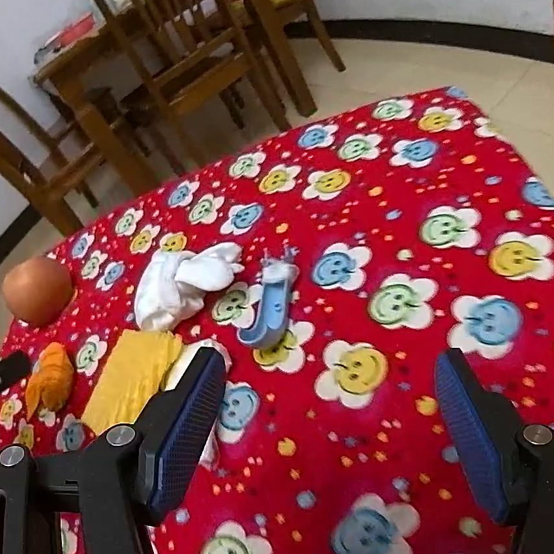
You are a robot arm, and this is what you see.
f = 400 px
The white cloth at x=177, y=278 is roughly 4 centimetres across.
